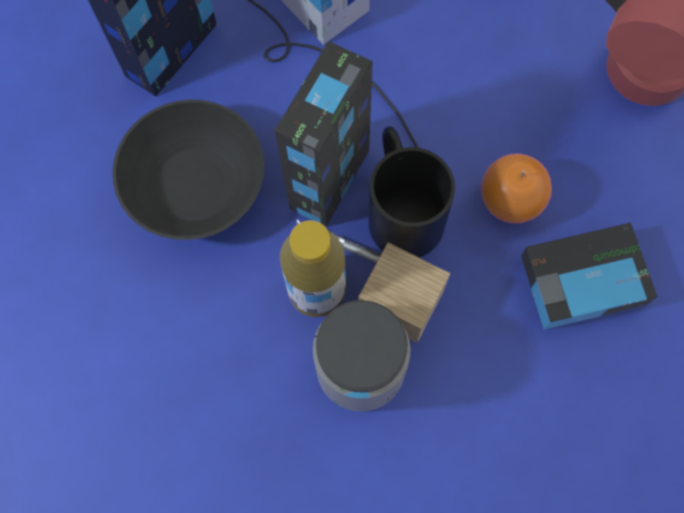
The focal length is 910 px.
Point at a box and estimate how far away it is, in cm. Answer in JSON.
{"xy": [587, 275], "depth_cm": 78.0}
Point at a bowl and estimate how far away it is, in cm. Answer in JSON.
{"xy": [188, 169], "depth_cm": 84.0}
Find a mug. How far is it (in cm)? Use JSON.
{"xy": [409, 197], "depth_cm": 82.9}
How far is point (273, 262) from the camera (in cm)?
81.6
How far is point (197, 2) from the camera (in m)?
0.830
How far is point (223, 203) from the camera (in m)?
0.829
